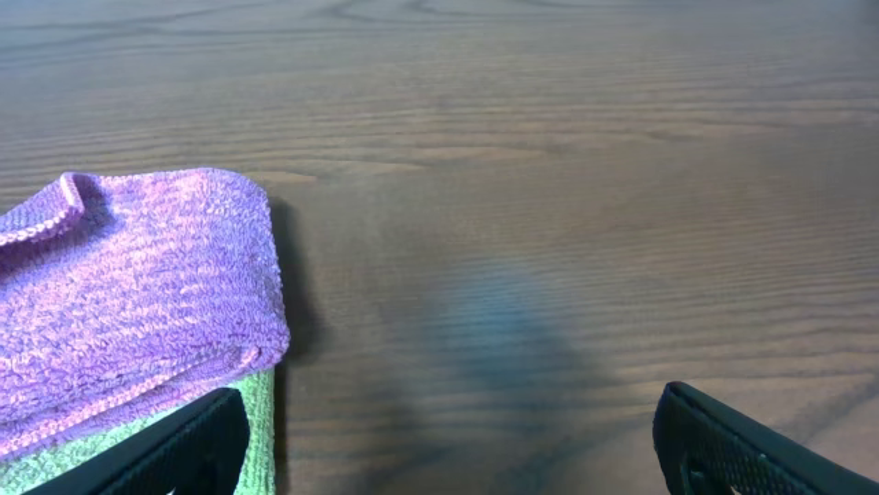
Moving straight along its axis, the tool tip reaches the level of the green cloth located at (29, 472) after 4 cm.
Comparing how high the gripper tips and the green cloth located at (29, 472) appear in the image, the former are higher.
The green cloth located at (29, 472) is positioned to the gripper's left.
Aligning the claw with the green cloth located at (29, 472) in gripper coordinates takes 15 cm left and 7 cm down.
